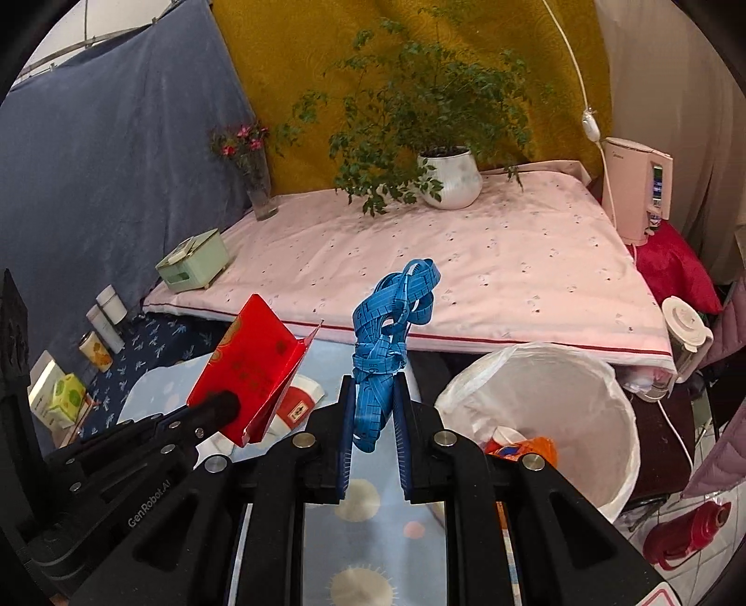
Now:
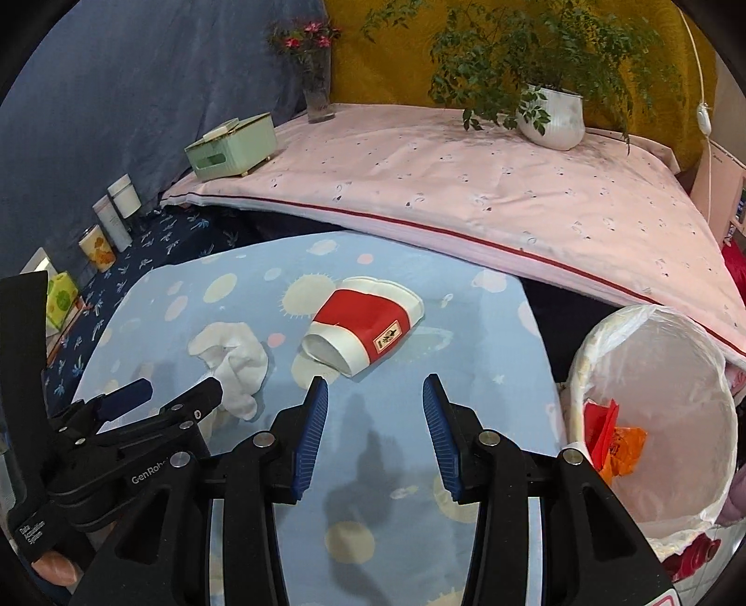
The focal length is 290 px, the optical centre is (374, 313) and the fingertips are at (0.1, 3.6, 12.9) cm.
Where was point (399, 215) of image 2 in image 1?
[310, 320]
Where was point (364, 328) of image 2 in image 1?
[282, 408]
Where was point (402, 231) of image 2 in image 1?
[314, 331]
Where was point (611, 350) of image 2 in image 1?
[473, 393]
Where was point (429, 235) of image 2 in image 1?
[330, 332]
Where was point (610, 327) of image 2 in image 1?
[465, 377]
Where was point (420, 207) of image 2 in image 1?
[322, 311]
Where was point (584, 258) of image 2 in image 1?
[443, 325]
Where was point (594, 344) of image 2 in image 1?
[446, 394]
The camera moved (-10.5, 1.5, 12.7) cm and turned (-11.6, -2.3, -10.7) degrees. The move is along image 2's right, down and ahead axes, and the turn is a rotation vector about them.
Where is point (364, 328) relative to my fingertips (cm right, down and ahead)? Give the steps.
In image 1: (282, 408)
Lens distortion: too large to triangulate
Depth by eye ≈ 21.6 cm
Right of the camera = (x - centre x) * depth / focal length = (364 - 374) * 21.6 / 290 = -0.7 cm
Down from the camera = (y - centre y) * depth / focal length = (328 - 313) * 21.6 / 290 = 1.1 cm
From the fingertips = (right, down, depth) - fingertips = (-0.7, 1.1, 21.6) - (0.1, 3.6, 12.9) = (-0.8, -2.5, 8.7) cm
Would the fingertips close on that exact spot? no
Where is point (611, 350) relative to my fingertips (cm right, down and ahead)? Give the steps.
In image 1: (473, 393)
Lens distortion: too large to triangulate
Depth by eye ≈ 20.3 cm
Right of the camera ≈ 22.2 cm
Down from the camera ≈ 3.5 cm
From the fingertips = (right, down, depth) - fingertips = (22.2, 3.5, 20.3) - (0.1, 3.6, 12.9) = (22.1, -0.1, 7.4) cm
Would the fingertips close on that exact spot? no
